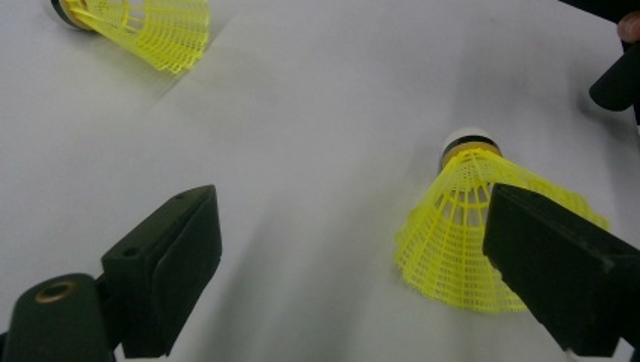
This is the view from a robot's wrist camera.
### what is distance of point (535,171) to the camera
18.3 cm

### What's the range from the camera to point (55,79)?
16.7 cm

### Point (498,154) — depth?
14.2 cm

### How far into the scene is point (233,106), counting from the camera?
17.5 cm

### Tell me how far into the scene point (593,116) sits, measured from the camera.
21.8 cm

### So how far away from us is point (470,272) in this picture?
13.8 cm

